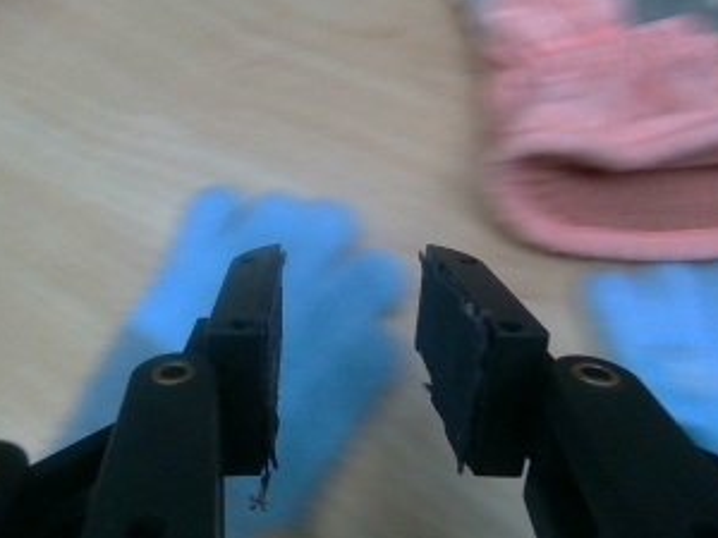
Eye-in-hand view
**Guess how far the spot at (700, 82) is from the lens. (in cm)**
15.2 centimetres

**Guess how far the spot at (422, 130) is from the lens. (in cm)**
20.2 centimetres

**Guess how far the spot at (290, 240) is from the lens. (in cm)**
16.4 centimetres

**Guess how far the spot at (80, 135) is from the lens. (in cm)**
19.0 centimetres

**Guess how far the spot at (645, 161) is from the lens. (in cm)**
14.5 centimetres

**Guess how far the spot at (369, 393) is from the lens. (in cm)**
14.6 centimetres

